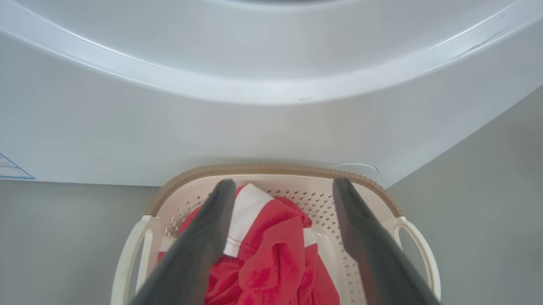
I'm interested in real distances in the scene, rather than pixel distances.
**Question:** Measure how far the spot at 234,111 and the spot at 126,107 are from each other. No need to be exact.
**Answer:** 0.09m.

**Question:** What distance is the spot at 304,185 from the camera at? No need to be exact.
**Answer:** 0.32m.

**Question:** Please tell me the depth of the spot at 204,50 as seen from the camera. No need to be exact.
**Answer:** 0.19m.

**Question:** How far is it from the spot at 341,87 over to the spot at 289,93? No need to be exact.
**Answer:** 0.05m.

**Question:** From where the camera stands, is the spot at 126,107 or the spot at 326,194 closer?
**Answer:** The spot at 126,107.

**Question:** Let me know the depth of the spot at 341,87. No need to be exact.
**Answer:** 0.22m.

